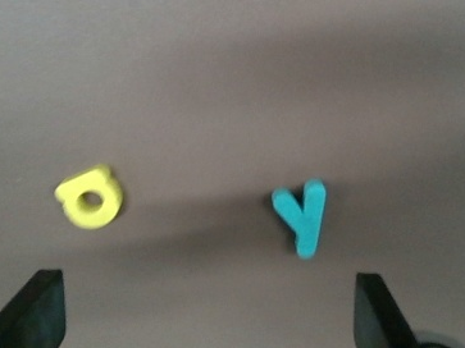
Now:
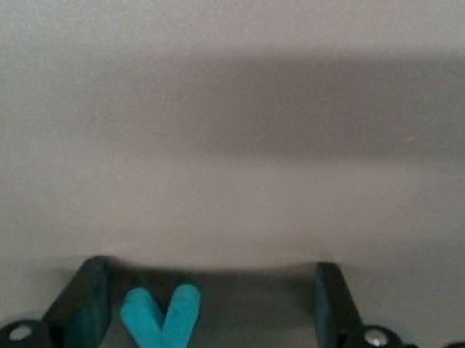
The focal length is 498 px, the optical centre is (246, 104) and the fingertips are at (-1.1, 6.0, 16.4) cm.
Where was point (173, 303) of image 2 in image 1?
[306, 192]
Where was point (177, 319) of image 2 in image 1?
[312, 202]
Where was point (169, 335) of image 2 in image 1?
[309, 215]
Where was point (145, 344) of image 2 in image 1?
[293, 224]
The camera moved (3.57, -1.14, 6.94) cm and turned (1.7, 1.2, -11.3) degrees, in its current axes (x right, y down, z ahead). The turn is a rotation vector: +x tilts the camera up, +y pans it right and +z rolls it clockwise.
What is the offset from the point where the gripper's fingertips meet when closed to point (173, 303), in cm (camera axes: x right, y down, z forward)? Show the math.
Same point in image 1: (306, 192)
Lens distortion: small
With the camera's turn undone = (306, 192) rotated by (-1.7, -1.2, 11.3) degrees = (276, 216)
Parallax in x = 276 − 173 = 103 px
Pixels from centre = 276 − 246 = 30 px
Depth = (focal length × move right − pixels from centre × move ahead) / parallax = (498 × 3.57 − 30 × 6.94) / 103 = (1777.86 − 208.2) / 103 = 1569.66 / 103 = 15.2 cm
Right of the camera = (x − centre x) × depth / focal length = (173 − 246) × 15.2 / 498 = -2.2 cm
Down from the camera = (y − centre y) × depth / focal length = (303 − 104) × 15.2 / 498 = 6.1 cm
Offset = (right, down, depth) − fingertips = (-2.2, 6.1, 15.2) − (-1.1, 6.0, 16.4) = (-1.1, 0.1, -1.2) cm
Is that point where the fingertips would close? yes
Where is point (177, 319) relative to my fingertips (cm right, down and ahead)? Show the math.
Same point in image 1: (312, 202)
Lens distortion: small
With the camera's turn undone = (312, 202) rotated by (-1.7, -1.2, 11.3) degrees = (280, 227)
Parallax in x = 280 − 177 = 103 px
Pixels from centre = 280 − 246 = 34 px
Depth = (focal length × move right − pixels from centre × move ahead) / parallax = (498 × 3.57 − 34 × 6.94) / 103 = (1777.86 − 235.96) / 103 = 1541.9 / 103 = 15.0 cm
Right of the camera = (x − centre x) × depth / focal length = (177 − 246) × 15.0 / 498 = -2.1 cm
Down from the camera = (y − centre y) × depth / focal length = (319 − 104) × 15.0 / 498 = 6.5 cm
Offset = (right, down, depth) − fingertips = (-2.1, 6.5, 15.0) − (-1.1, 6.0, 16.4) = (-1.0, 0.5, -1.4) cm
Is that point where the fingertips would close? yes
